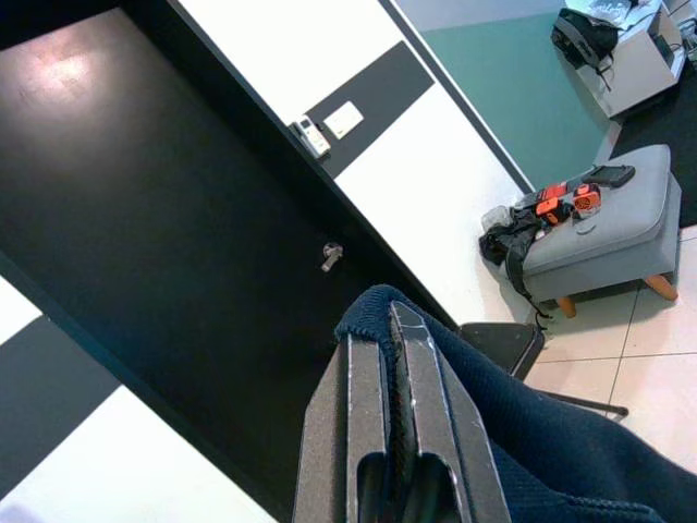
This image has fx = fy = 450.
**Question:** How far is point [517, 417] from point [78, 53]?
A: 1.289 metres
B: 0.620 metres
C: 0.298 metres
**Answer:** A: 1.289 metres

**Question:** What is the Euclidean distance between point [332, 105] and point [425, 454]?
A: 0.750 metres
B: 1.390 metres
**Answer:** B: 1.390 metres

**Question:** I want to know how far point [52, 495] is from point [123, 36].
A: 1.528 metres
B: 0.720 metres
C: 1.049 metres
**Answer:** C: 1.049 metres

**Question:** Range to point [332, 105]?
A: 1.361 metres
B: 4.702 metres
C: 2.529 metres
D: 8.740 metres
**Answer:** A: 1.361 metres

